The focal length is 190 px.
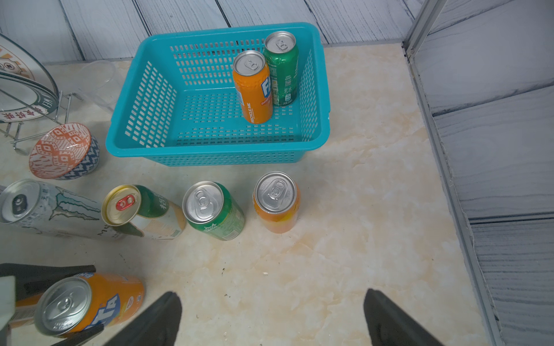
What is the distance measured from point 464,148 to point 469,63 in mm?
146

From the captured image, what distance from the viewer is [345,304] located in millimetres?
294

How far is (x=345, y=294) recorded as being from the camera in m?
0.30

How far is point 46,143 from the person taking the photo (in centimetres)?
38.4

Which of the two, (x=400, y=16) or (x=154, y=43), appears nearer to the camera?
(x=154, y=43)

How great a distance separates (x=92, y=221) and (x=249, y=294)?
26.1 cm

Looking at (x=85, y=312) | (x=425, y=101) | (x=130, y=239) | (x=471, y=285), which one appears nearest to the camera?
(x=85, y=312)

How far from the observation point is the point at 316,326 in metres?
0.29

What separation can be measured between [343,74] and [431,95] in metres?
0.20

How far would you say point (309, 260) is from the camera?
31.9 cm

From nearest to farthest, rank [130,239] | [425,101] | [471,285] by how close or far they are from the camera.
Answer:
[471,285] → [130,239] → [425,101]

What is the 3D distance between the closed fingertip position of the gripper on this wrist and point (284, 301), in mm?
239

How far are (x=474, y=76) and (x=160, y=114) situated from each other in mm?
598

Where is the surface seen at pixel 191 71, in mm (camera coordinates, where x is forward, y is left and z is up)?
(430, 182, 234)

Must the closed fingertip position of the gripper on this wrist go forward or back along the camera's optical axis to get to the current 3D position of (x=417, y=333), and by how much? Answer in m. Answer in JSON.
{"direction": "back", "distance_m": 0.031}

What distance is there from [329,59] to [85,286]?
0.59m

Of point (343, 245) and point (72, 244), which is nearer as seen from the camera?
point (343, 245)

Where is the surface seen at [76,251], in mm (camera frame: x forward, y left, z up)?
(354, 359, -114)

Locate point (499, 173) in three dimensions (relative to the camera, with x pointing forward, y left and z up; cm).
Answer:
(31.3, -36.7, 1.7)

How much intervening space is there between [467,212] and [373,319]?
413 mm

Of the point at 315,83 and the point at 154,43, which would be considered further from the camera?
the point at 154,43

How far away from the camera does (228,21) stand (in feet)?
1.52

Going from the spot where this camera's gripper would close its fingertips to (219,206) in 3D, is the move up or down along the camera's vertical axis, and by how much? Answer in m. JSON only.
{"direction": "up", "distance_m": 0.024}

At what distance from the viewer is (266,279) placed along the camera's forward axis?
0.31 m

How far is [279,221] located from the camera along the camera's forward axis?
250 mm

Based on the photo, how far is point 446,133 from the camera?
1.295 feet

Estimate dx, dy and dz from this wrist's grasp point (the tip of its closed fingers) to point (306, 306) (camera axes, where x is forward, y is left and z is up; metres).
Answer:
(0.202, -0.051, -0.123)
